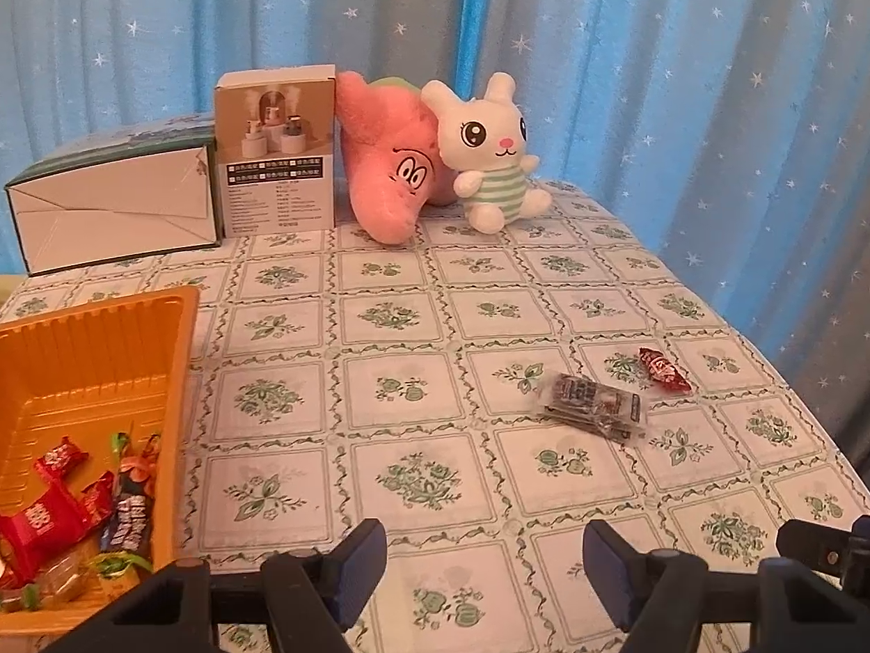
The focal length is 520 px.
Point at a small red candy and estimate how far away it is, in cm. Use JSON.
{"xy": [664, 369], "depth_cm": 42.3}
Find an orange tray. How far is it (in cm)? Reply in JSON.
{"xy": [76, 353], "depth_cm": 32.2}
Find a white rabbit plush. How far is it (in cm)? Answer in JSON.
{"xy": [490, 155], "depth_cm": 53.4}
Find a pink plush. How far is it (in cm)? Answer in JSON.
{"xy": [392, 166], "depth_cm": 53.8}
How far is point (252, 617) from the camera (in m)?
0.08
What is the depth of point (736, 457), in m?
0.38
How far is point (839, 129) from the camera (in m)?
0.72
